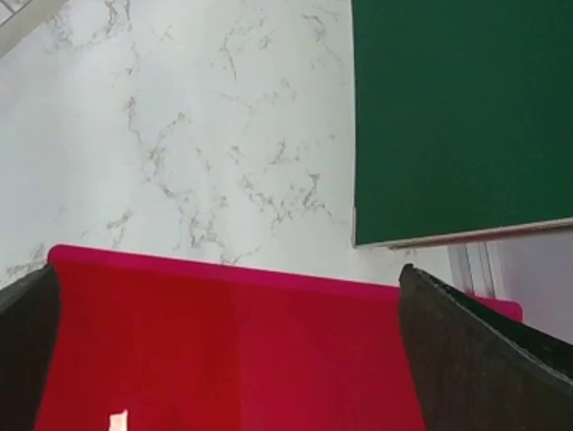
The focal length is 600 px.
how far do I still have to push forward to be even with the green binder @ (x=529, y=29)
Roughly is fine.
~0.15 metres
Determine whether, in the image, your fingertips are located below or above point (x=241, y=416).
above
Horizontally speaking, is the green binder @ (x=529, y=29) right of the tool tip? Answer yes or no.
yes
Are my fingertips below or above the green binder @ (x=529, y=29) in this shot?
below
